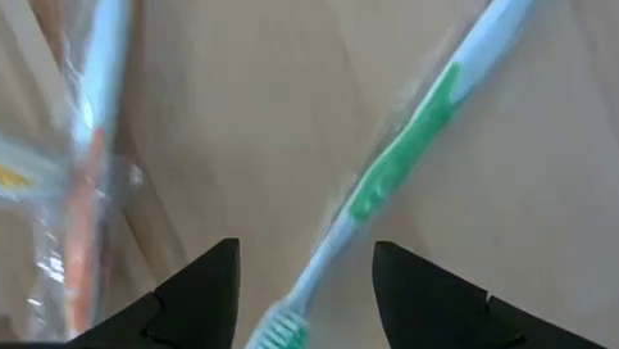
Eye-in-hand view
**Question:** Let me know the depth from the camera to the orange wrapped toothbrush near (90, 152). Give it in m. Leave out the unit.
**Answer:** 0.129

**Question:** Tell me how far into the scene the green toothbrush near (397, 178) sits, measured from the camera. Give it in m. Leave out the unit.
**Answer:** 0.158

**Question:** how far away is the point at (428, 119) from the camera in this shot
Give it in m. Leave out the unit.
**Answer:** 0.162

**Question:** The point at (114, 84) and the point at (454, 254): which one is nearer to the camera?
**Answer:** point at (114, 84)

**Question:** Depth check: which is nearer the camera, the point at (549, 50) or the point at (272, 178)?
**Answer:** point at (272, 178)

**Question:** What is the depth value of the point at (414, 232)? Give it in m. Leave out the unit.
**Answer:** 0.159

